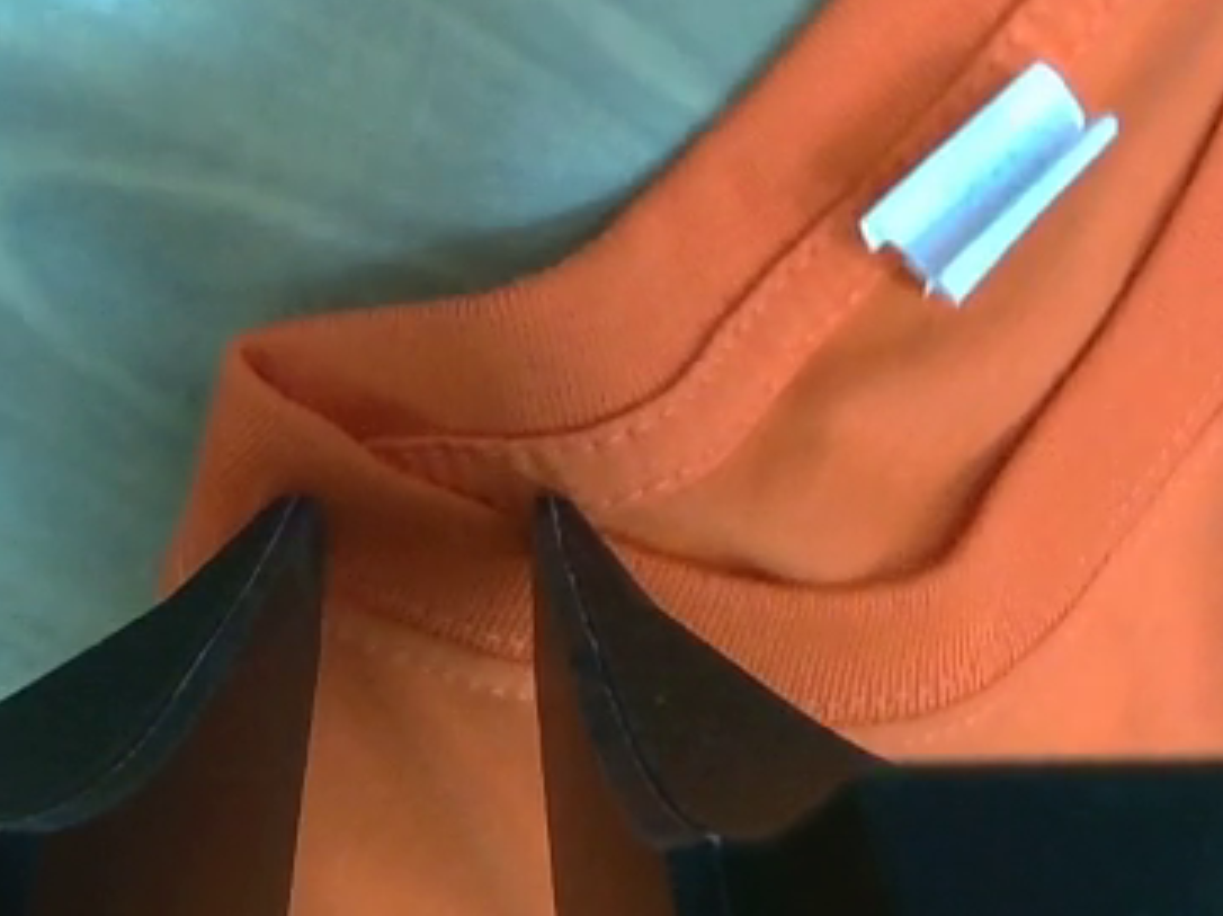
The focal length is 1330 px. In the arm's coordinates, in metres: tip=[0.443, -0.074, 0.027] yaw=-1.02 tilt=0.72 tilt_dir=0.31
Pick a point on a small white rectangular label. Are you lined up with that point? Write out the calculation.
Small white rectangular label: at (961, 211)
Spot straight below the gripper: (413, 514)
Gap right in the image ≈ 0.066 m
Gap up in the image ≈ 0.035 m
Image right, in the arm's axes = (cos(yaw), sin(yaw)) = (cos(-1.02), sin(-1.02)) = (0.523, -0.852)
Image up, in the arm's axes = (-sin(yaw), cos(yaw)) = (0.852, 0.523)
Move = gap right × image right + gap up × image up = 0.066 × (0.523, -0.852) + 0.035 × (0.852, 0.523) = (0.064, -0.038) m
Goal = tip + move = (0.443, -0.074) + (0.064, -0.038) = (0.507, -0.112) m
Distance to move = √(0.064² + (-0.038)²) = 0.074 m
Lined up (within 0.02 m)? 0.074 ≥ 0.02, so no
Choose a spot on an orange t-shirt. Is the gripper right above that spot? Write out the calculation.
Orange t-shirt: at (1201, 491)
Spot straight below the gripper: (413, 514)
Gap right in the image ≈ 0.106 m
Gap up in the image ≈ -0.004 m
Image right, in the arm's axes = (cos(yaw), sin(yaw)) = (cos(-1.02), sin(-1.02)) = (0.523, -0.852)
Image up, in the arm's axes = (-sin(yaw), cos(yaw)) = (0.852, 0.523)
Move = gap right × image right + gap up × image up = 0.106 × (0.523, -0.852) + (-0.004) × (0.852, 0.523) = (0.052, -0.092) m
Goal = tip + move = (0.443, -0.074) + (0.052, -0.092) = (0.495, -0.166) m
Distance to move = √(0.052² + (-0.092)²) = 0.106 m
Lined up (within 0.02 m)? 0.106 ≥ 0.02, so no
